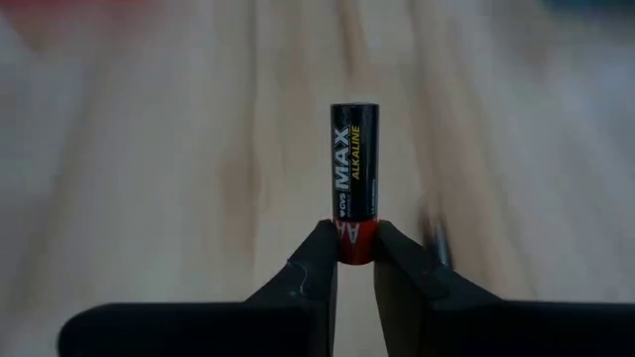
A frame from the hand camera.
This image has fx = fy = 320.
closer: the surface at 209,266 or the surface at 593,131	The surface at 209,266
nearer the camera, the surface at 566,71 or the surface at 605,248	The surface at 605,248
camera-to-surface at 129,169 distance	21.0 centimetres
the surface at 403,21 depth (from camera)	25.7 centimetres
